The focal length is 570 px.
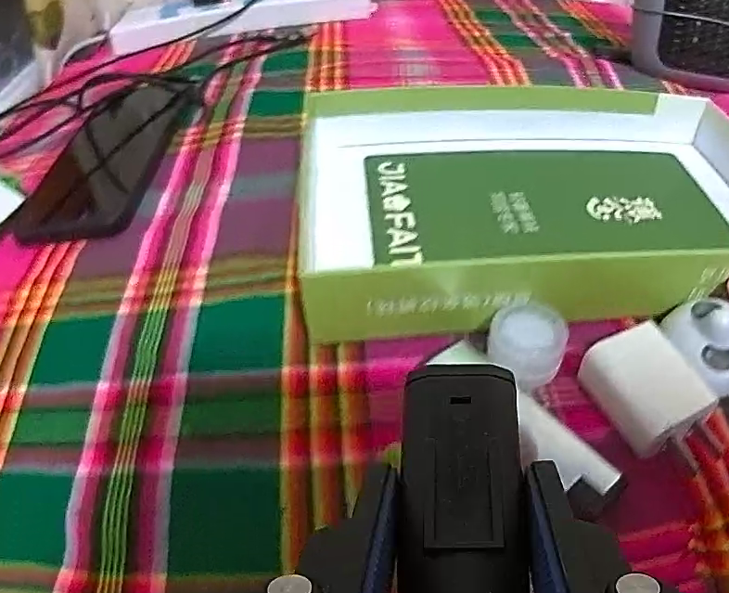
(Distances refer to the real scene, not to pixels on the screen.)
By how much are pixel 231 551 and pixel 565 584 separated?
0.113 meters

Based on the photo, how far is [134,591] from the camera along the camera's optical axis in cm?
14.5

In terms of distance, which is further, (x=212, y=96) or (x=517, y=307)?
(x=212, y=96)

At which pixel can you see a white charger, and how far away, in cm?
(647,389), 16.4 cm

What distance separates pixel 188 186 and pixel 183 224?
0.035m

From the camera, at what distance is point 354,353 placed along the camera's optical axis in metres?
0.206

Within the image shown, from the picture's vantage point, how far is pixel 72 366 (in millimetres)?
210

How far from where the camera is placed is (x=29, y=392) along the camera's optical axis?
202 mm

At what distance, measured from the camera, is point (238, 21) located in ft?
1.577

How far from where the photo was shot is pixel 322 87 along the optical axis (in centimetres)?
37.2

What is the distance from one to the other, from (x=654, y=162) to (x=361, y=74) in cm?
20.7

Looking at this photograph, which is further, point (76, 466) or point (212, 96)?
point (212, 96)

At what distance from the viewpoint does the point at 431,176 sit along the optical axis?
0.924ft

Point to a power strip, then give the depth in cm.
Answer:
(255, 19), 48.1 cm

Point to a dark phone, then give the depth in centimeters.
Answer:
(105, 175), 29.6 centimeters

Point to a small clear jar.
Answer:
(529, 338)

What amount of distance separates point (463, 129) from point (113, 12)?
49.2cm

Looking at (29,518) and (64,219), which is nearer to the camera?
(29,518)

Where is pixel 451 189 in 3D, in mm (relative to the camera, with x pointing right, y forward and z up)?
(41, 272, 52)

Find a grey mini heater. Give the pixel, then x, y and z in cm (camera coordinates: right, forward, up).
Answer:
(703,13), at (24.5, 33.9, 22.2)

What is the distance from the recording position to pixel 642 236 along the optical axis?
0.804 feet

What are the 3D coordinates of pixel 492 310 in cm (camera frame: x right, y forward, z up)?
(4.5, 20.1, -0.5)
